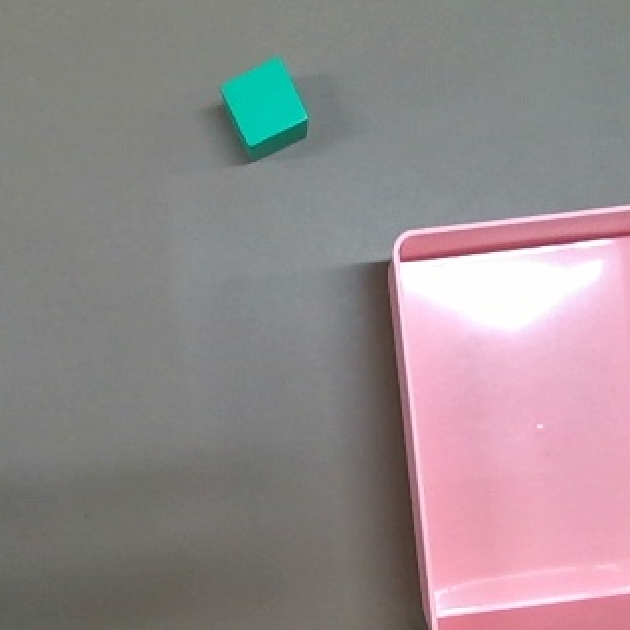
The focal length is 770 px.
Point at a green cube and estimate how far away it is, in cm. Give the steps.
Pixel: (264, 105)
Opposite edges: (248, 72), (283, 146)
Span in the image = √((283 - 248)² + (146 - 72)²) = 82 px
Real span ≈ 5.7 cm
Depth = focal length × real span / span in the image = 770 × 5.7 / 82 = 53.5 cm
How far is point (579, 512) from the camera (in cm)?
64.6
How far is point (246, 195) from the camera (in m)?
0.61
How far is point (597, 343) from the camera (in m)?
0.63
